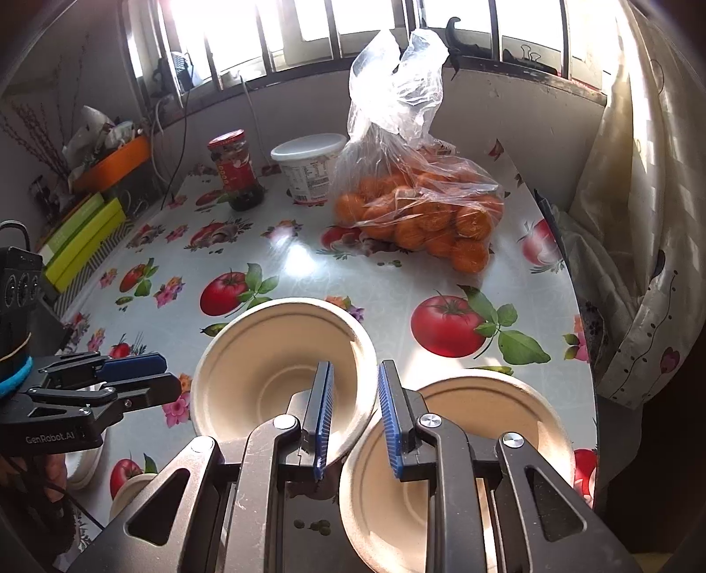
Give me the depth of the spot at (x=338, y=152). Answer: 34.9 centimetres
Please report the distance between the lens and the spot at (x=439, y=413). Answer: 14.8 centimetres
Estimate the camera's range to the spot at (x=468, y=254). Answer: 24.9 centimetres
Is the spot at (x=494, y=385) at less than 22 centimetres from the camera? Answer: yes
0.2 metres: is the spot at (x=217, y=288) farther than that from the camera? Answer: yes
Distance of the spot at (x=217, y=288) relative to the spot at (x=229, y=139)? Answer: 23.8 centimetres
